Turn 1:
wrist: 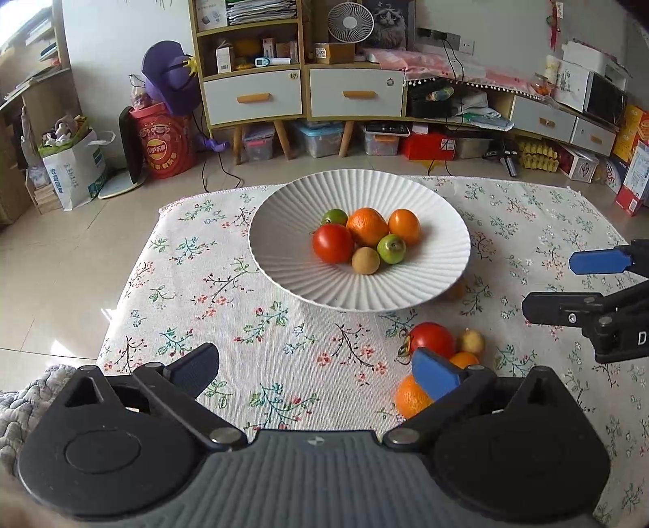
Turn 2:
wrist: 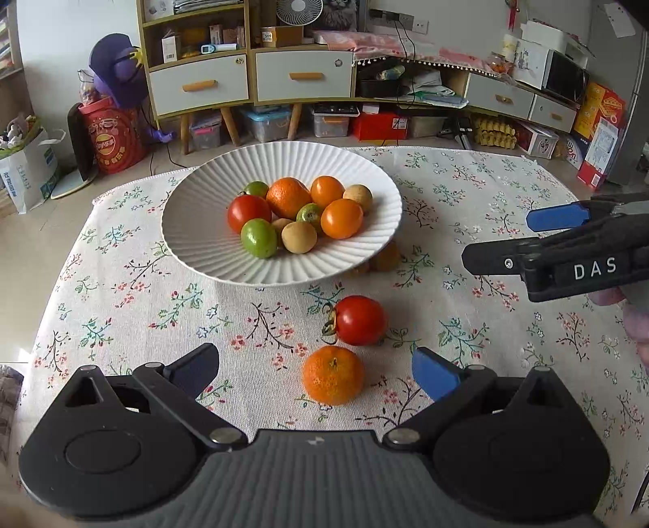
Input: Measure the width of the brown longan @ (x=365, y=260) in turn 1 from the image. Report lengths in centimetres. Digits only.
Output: 2.6
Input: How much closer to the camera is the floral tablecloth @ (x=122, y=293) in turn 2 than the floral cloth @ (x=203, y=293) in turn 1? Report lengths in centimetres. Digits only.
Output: 4.9
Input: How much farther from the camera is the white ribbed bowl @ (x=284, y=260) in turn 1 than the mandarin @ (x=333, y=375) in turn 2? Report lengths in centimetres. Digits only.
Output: 10.2
